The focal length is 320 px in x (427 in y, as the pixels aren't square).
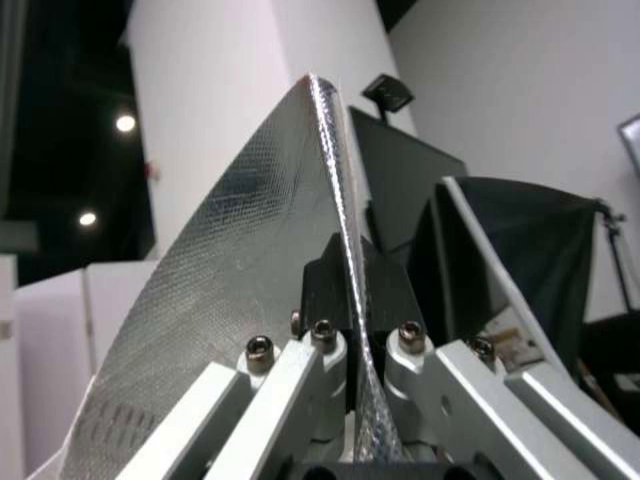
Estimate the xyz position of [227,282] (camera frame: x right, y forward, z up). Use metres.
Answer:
(-0.048, 0.163, -0.015)

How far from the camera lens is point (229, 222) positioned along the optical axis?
0.159 metres

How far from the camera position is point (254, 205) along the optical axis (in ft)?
0.514

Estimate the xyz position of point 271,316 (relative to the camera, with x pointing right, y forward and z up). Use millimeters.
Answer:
(-27, 168, -29)

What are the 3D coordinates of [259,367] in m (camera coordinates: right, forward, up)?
(-0.017, 0.086, -0.025)

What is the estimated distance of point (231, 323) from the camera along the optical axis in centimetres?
16.7

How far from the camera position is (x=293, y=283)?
165mm

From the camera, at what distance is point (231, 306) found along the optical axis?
0.165 metres

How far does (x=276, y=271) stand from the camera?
16.3 cm

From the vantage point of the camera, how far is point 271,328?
6.64 inches

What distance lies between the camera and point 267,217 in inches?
6.20

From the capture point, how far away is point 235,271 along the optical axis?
16.2 cm
